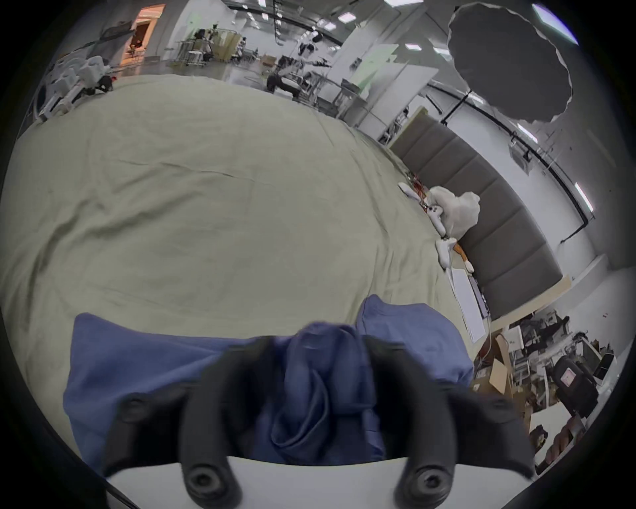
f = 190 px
depth of pixel (227, 141)
Tell me briefly.
Answer: About 26.0 cm from the camera.
What depth does the camera see pixel (245, 280) at? Tell me briefly.
Answer: I'd say 15.8 cm.
Camera distance of pixel (246, 303)? Tell me briefly.
Answer: Its depth is about 14.7 cm.
how far away is pixel (192, 263) from the camera in this shot
Tell me briefly.
Answer: Roughly 13.8 cm.
Which lies at the greater depth: pixel (288, 255) or pixel (296, 113)? Tell me briefly.
Answer: Pixel (296, 113).
So how far is pixel (296, 113) from pixel (227, 141)? Tell me briefly.
Answer: I'd say 45.3 cm.
How far back from the lens is pixel (311, 248)? Tell me briefly.
Answer: It's about 22.0 cm away.
How much is the distance from pixel (288, 255) to pixel (311, 248)? Tell me briefly.
Answer: Just about 3.5 cm.
